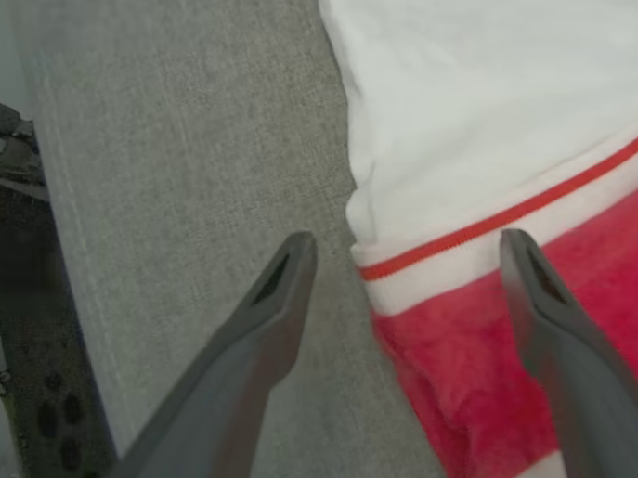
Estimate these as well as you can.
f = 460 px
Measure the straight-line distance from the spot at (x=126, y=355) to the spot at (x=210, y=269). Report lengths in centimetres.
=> 3.6
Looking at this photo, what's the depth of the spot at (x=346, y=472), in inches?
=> 5.1
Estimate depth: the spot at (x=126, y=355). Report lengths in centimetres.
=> 14.5
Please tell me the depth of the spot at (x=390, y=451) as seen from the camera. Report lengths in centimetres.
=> 12.9
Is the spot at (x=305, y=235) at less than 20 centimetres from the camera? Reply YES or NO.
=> YES
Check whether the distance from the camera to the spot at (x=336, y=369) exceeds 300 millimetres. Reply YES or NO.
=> NO
